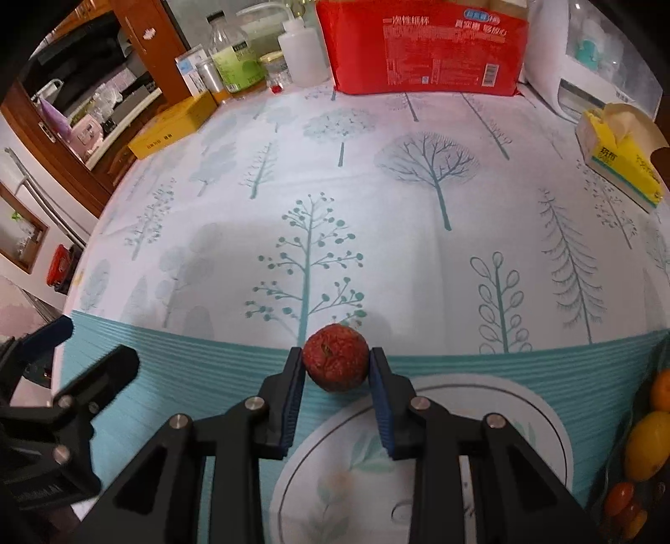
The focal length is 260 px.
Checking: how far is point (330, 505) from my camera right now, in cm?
11.0 cm.
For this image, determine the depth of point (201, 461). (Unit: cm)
Somewhere near 6.1 cm.
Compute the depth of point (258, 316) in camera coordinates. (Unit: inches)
Approximately 6.6 in.
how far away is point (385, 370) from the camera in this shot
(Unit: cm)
Around 9.8 cm.
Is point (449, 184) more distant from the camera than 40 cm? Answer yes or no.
No.
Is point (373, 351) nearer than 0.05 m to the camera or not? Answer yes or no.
No.
